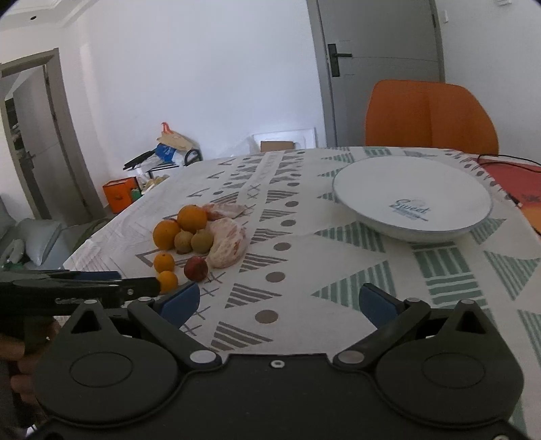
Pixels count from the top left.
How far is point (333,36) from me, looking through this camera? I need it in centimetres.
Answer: Roughly 130.0 centimetres
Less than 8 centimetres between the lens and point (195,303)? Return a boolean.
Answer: False
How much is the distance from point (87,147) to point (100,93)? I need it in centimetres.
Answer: Roughly 59.5 centimetres
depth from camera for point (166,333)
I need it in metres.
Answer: Roughly 0.064 metres
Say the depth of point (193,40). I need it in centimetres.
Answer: Roughly 147.9 centimetres
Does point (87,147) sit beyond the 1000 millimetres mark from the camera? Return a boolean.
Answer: True
